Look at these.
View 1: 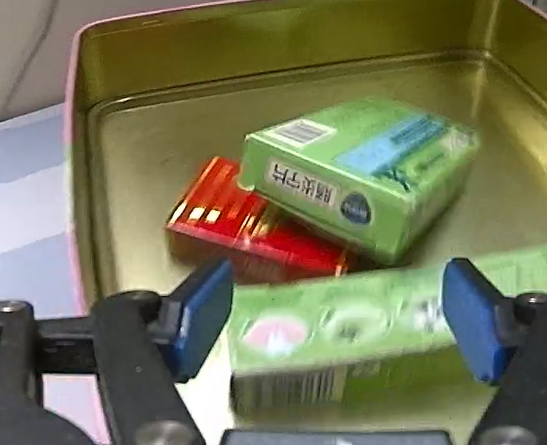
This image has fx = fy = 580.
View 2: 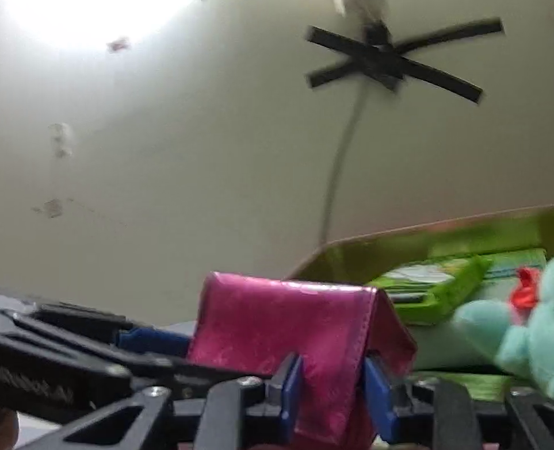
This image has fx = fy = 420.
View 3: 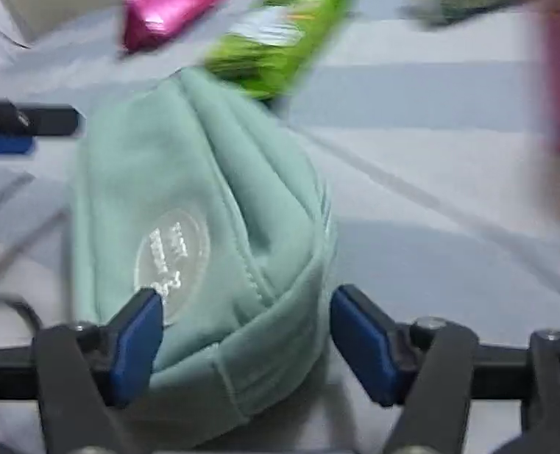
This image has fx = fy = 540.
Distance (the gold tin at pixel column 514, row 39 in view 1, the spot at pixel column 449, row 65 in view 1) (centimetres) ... 5.7
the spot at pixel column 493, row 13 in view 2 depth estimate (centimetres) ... 40.9
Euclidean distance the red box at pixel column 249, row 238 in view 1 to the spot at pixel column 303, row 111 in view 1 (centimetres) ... 15.8
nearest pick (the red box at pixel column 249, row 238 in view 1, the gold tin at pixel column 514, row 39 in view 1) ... red box
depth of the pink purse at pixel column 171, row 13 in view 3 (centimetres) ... 48.8
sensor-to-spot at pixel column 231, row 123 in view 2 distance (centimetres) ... 49.9
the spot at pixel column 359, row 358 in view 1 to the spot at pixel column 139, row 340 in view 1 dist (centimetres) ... 11.2
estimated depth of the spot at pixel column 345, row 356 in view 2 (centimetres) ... 13.1
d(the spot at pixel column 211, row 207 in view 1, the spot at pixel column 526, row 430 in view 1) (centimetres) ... 21.2
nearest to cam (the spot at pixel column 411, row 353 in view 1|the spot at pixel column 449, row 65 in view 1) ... spot at pixel column 411, row 353 in view 1
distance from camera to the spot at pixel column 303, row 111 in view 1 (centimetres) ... 38.4
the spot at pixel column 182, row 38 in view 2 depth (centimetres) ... 48.4
